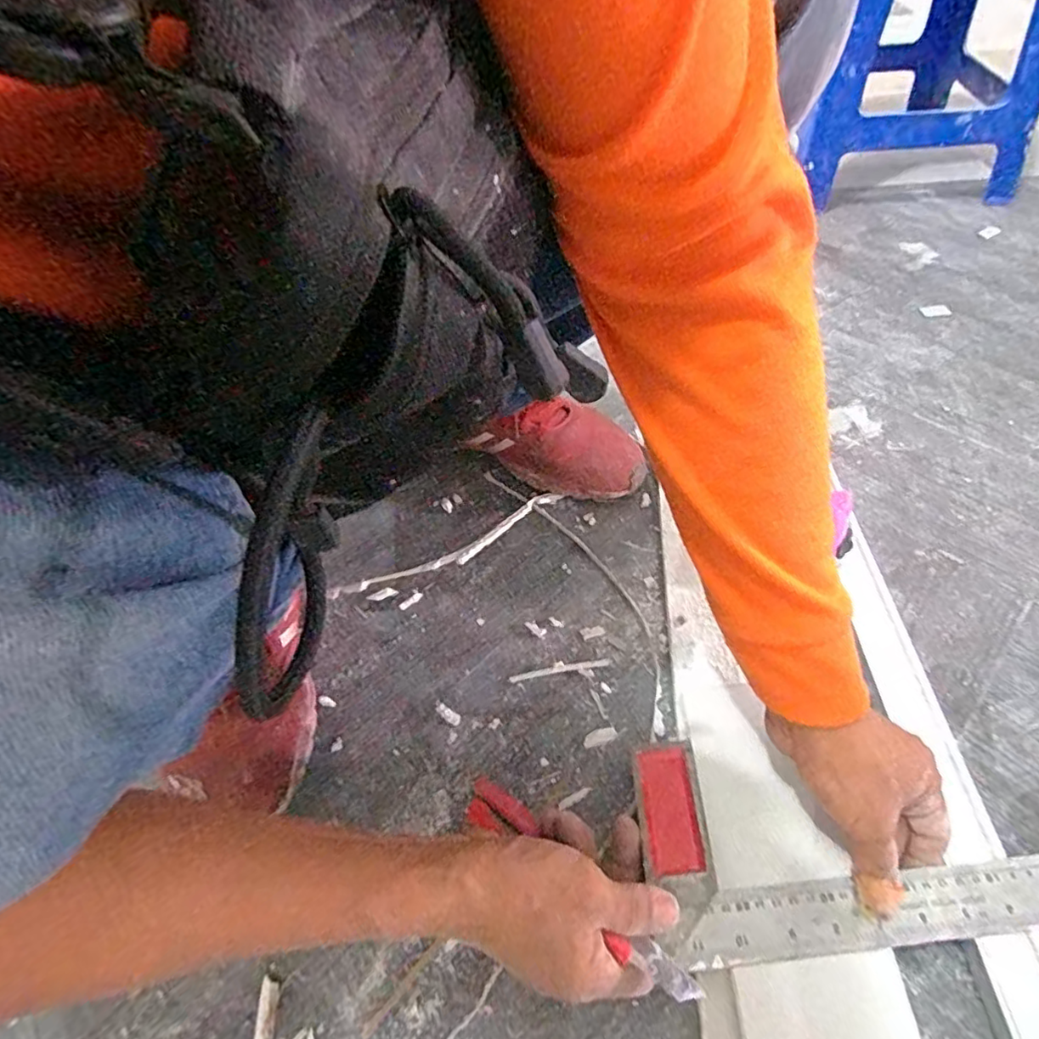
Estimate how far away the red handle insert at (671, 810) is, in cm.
38.2
